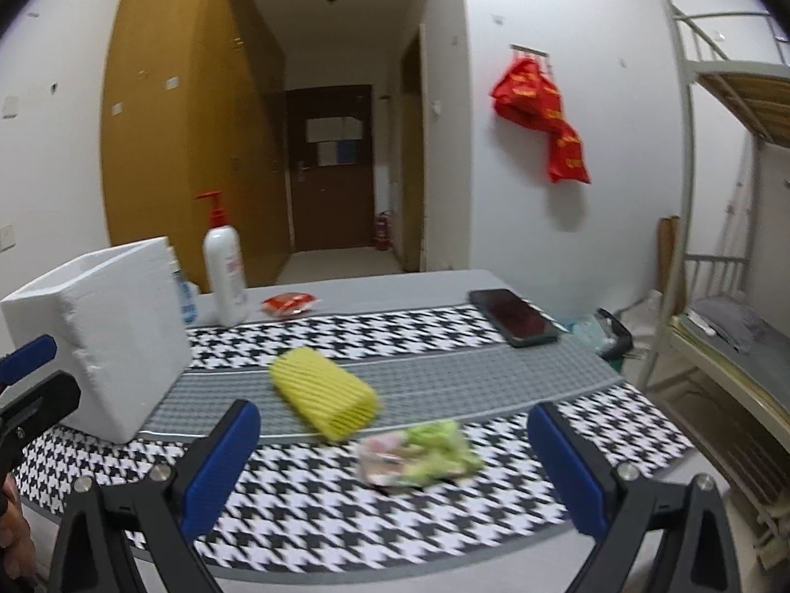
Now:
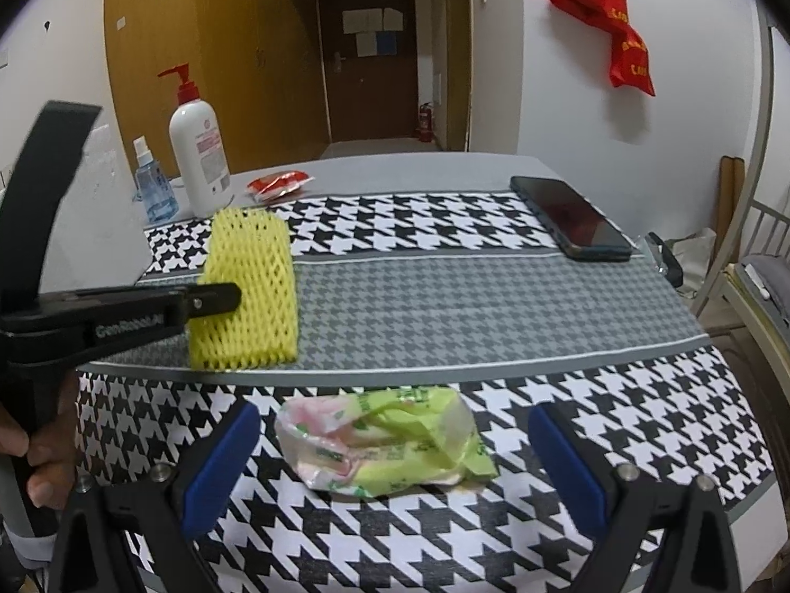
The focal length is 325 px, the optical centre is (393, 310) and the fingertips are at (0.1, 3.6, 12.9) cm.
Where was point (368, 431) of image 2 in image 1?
[411, 447]
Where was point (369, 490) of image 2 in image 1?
[414, 481]
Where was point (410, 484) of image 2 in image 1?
[437, 474]
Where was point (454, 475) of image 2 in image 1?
[461, 468]
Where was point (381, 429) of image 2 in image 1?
[417, 445]
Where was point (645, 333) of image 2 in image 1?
[570, 385]
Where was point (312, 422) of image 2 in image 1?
[381, 446]
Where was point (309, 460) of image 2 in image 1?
[375, 471]
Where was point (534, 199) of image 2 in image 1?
[486, 308]
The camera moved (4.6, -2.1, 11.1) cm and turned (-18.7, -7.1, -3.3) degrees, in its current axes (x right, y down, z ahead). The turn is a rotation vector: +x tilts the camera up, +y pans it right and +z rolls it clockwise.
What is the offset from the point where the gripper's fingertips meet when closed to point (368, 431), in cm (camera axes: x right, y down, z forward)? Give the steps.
Match in image 1: (411, 447)
Lens distortion: too large to triangulate
Depth by eye ≈ 11.4 cm
Right of the camera ≈ -0.9 cm
Down from the camera ≈ 4.5 cm
Offset = (right, down, depth) − fingertips = (-0.9, 4.5, 11.4) − (0.1, 3.6, 12.9) = (-1.0, 0.9, -1.5) cm
Would closing now pinch that exact spot? yes
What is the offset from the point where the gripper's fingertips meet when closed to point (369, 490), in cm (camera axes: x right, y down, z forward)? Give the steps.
Match in image 1: (414, 481)
Lens distortion: too large to triangulate
Depth by eye ≈ 11.2 cm
Right of the camera ≈ -0.9 cm
Down from the camera ≈ 7.0 cm
Offset = (right, down, depth) − fingertips = (-0.9, 7.0, 11.2) − (0.1, 3.6, 12.9) = (-1.0, 3.4, -1.7) cm
Would closing now pinch that exact spot? no
